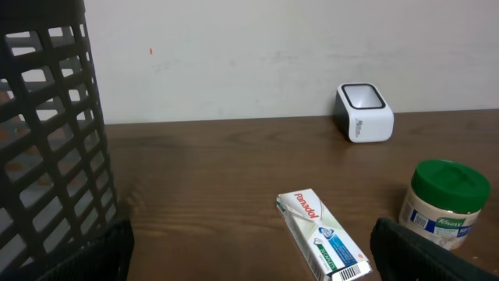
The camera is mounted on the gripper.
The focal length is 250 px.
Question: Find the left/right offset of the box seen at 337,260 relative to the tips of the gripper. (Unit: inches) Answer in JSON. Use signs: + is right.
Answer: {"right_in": 3.4}

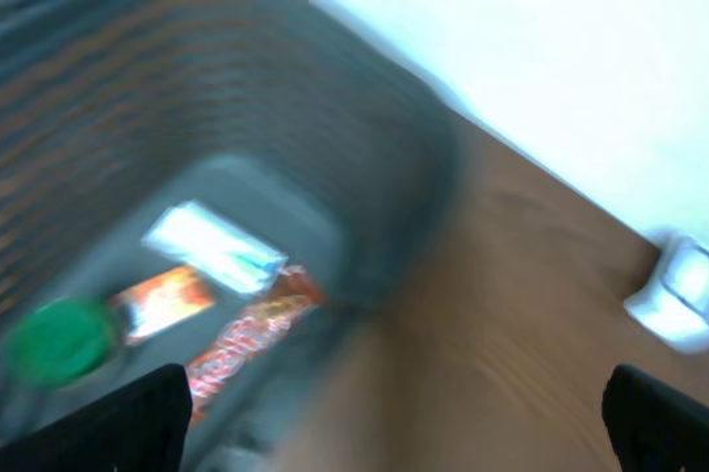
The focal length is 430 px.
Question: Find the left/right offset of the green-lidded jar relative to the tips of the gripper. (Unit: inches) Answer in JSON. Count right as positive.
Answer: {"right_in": -10.5}

